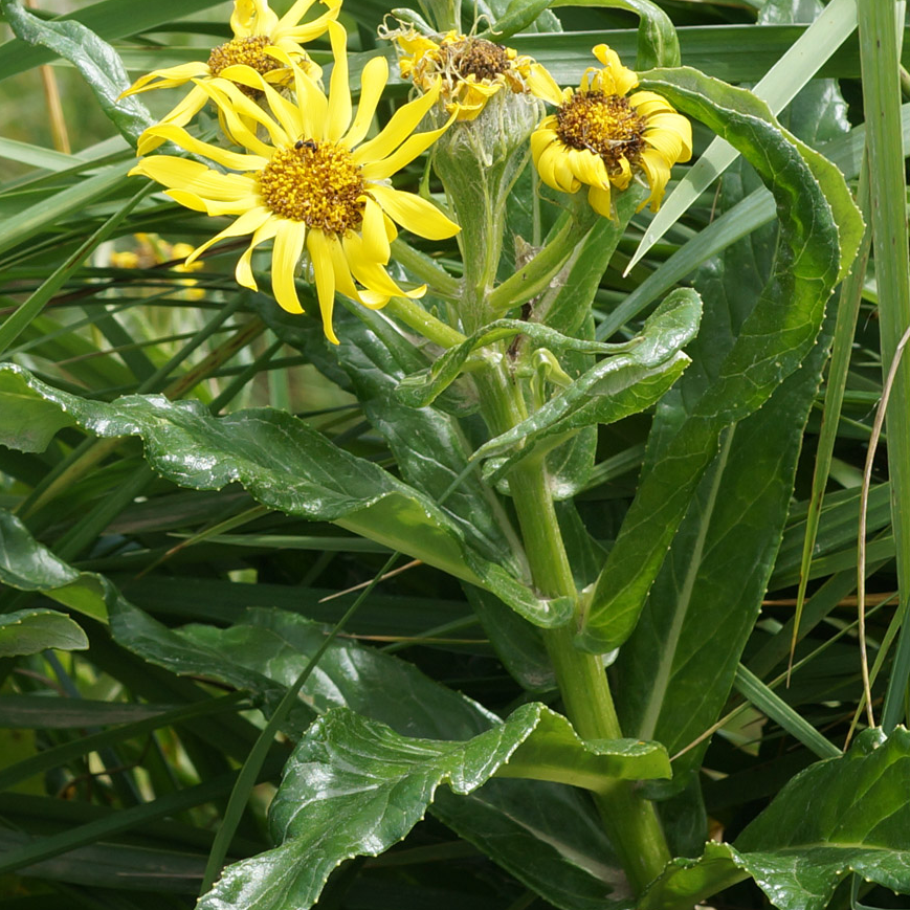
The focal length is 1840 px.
Input: The yellow ray petal at pixel 193,177 or the green leaf at pixel 718,530: which one is nearer the camera?
[A] the yellow ray petal [B] the green leaf
Output: [A]
